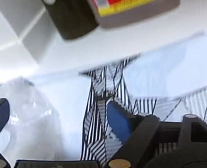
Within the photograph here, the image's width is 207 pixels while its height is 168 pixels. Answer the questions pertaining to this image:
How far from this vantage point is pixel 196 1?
27.8cm

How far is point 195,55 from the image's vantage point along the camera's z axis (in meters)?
0.170

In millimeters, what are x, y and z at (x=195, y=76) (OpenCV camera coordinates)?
(75, -4, 158)

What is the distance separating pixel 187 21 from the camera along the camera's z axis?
0.843ft

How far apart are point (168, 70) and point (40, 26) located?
268 mm

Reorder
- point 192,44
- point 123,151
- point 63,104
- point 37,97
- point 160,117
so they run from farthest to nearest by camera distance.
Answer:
1. point 37,97
2. point 63,104
3. point 192,44
4. point 160,117
5. point 123,151

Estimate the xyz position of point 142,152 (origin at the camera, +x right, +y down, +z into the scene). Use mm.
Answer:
(15, 24, 72)

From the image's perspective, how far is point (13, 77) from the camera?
330 mm

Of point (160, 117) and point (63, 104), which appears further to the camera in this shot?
point (63, 104)

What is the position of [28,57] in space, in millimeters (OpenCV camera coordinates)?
(-124, -42, 334)

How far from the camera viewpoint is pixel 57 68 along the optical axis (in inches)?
12.31

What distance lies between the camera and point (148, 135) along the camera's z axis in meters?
0.084

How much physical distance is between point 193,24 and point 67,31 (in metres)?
0.203

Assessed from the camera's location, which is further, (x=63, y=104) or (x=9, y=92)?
(x=9, y=92)

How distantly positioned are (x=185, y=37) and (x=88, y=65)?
13.3cm

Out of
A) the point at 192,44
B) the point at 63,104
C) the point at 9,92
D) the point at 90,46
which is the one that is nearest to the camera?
the point at 192,44

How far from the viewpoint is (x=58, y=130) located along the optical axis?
194mm

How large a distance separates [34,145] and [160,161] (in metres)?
0.158

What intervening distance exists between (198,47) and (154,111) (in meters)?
0.070

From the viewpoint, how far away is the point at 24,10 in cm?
33.5

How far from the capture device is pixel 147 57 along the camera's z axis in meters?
0.196

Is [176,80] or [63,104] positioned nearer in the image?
[176,80]

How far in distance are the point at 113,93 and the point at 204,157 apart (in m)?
0.131
